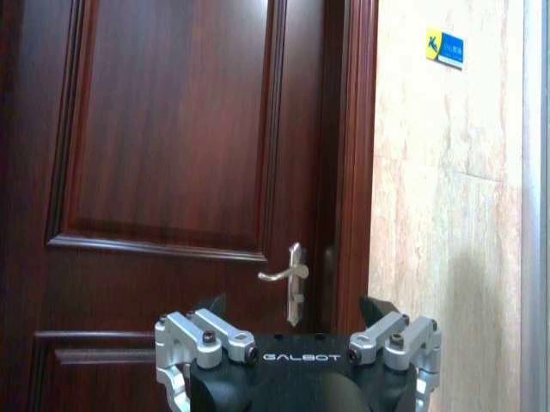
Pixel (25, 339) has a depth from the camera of 50cm.
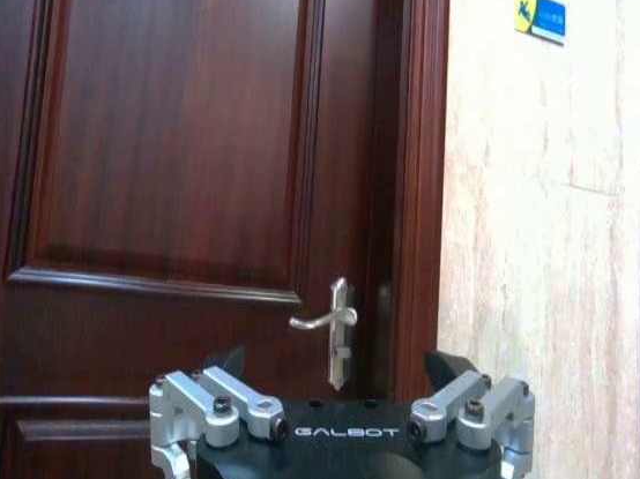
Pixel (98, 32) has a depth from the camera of 57cm.
